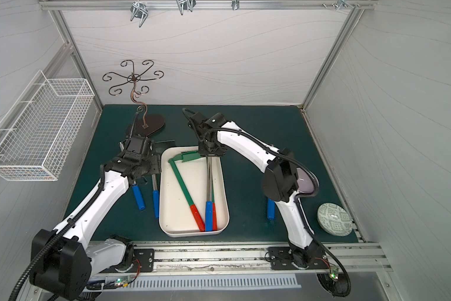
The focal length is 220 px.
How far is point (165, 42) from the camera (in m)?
0.970
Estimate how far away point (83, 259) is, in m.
0.408
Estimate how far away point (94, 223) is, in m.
0.454
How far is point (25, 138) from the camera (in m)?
0.678
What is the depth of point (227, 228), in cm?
78.3
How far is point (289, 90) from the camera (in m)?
1.191
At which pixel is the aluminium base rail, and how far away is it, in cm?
(371, 257), 77.7 cm
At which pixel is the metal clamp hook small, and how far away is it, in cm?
(235, 2), 79.6 cm
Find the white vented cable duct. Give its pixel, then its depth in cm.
(135, 282), 71.3 cm
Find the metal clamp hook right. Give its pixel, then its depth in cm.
(343, 0), 77.9 cm
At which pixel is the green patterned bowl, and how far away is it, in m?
(334, 218), 0.836 m
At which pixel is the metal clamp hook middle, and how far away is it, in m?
(185, 1), 0.785 m
